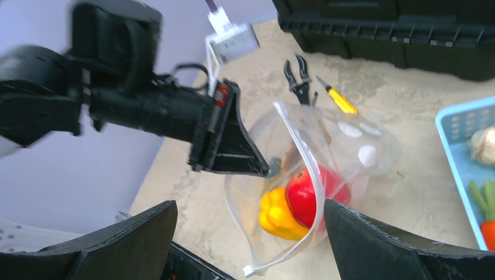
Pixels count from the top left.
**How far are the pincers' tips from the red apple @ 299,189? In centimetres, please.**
Around 17.4 centimetres

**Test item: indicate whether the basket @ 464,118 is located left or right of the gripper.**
Right

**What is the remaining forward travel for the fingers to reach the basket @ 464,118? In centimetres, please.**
Around 17.5 centimetres

